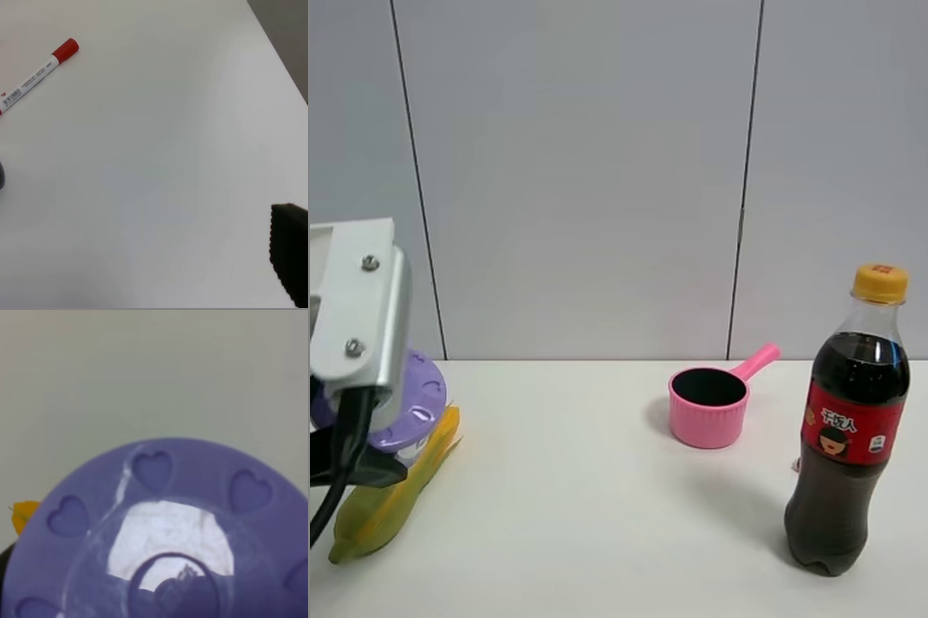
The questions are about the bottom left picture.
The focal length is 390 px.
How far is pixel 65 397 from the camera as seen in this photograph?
12.98 inches

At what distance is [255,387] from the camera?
25.7cm

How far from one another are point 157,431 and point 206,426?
0.125 feet

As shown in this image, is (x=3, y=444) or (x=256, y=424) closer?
(x=256, y=424)

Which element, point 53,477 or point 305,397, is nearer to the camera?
point 305,397

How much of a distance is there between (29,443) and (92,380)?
82 millimetres

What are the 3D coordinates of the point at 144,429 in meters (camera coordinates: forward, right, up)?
(0.292, -0.007, 0.026)

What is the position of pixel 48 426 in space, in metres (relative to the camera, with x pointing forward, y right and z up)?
(0.335, -0.091, 0.032)

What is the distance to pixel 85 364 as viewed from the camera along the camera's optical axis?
32.4 cm

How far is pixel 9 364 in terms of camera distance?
364mm

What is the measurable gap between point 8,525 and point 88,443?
0.359 feet

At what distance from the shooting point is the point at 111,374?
311 millimetres

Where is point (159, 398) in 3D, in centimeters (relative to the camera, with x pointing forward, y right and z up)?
(28.9, 0.4, 4.8)

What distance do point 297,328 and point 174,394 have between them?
0.291 ft

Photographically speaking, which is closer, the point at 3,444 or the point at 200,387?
the point at 200,387

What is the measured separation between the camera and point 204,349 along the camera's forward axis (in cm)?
27.7

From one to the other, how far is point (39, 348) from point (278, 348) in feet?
0.683

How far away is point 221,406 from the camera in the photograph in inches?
10.49

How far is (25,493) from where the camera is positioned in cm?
34.1

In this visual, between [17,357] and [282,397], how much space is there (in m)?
0.241

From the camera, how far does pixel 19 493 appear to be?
34.4 centimetres
